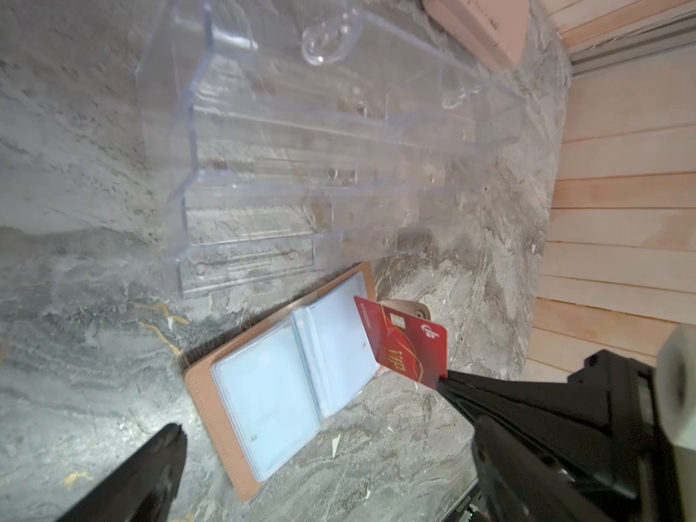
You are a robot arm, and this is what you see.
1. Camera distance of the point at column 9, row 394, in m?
Somewhere near 0.113 m.
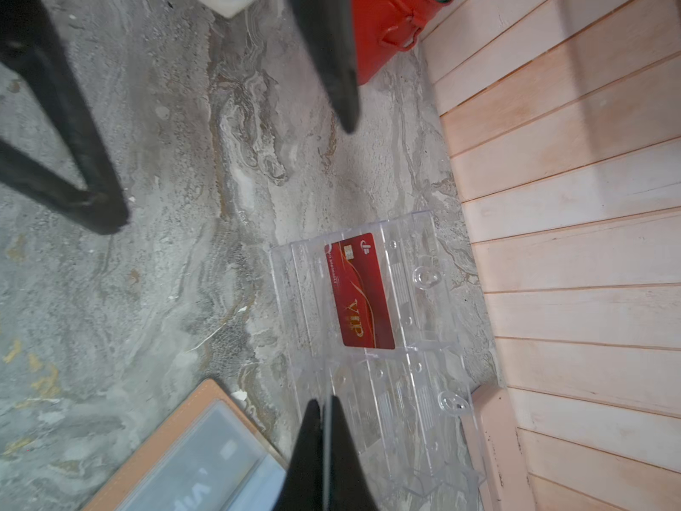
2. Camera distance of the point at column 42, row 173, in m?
Somewhere near 0.081 m.
